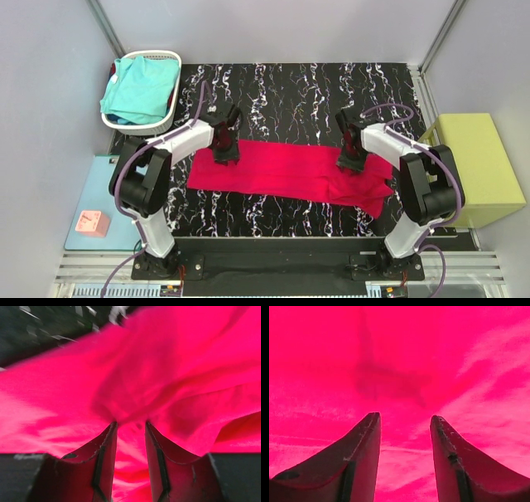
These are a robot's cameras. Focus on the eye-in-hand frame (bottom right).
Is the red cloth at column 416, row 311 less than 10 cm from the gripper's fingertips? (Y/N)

Y

